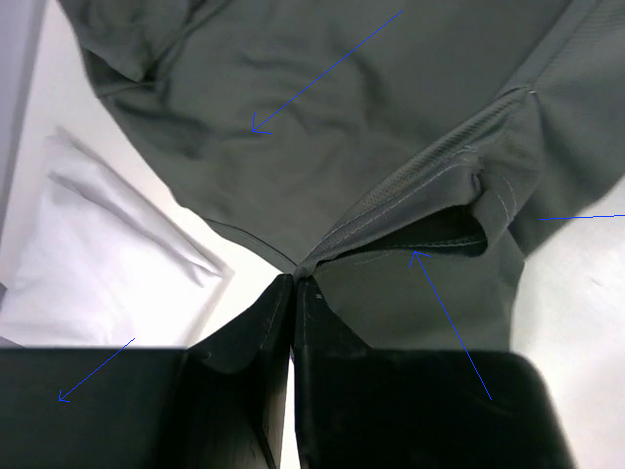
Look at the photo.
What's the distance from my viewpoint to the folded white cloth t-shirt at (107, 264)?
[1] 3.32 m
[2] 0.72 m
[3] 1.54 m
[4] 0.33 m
[4] 0.33 m
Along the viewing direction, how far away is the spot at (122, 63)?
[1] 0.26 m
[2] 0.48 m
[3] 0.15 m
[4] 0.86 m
[1] 0.26 m
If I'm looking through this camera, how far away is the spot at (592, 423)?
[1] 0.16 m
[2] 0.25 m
[2] 0.25 m
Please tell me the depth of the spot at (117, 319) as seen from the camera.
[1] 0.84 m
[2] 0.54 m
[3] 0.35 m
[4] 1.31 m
[3] 0.35 m
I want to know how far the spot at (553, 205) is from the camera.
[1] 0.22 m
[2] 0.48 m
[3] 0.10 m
[1] 0.22 m
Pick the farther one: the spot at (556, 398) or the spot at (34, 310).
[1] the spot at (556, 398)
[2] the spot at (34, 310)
[2] the spot at (34, 310)
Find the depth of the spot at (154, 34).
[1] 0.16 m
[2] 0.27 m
[2] 0.27 m
